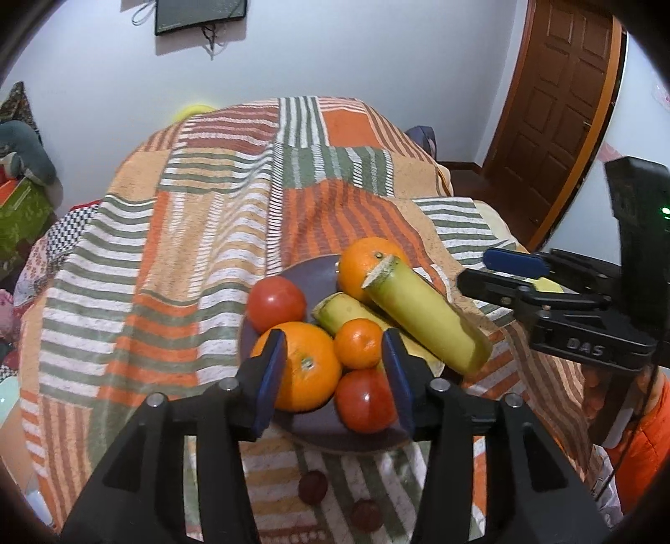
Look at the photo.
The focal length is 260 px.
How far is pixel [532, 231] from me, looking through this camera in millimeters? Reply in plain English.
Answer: The camera is 1496 millimetres from pixel [532, 231].
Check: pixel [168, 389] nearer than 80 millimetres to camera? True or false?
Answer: False
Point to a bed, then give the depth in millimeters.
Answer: [210, 218], 311 millimetres
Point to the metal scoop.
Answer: No metal scoop in view, so I can't say.
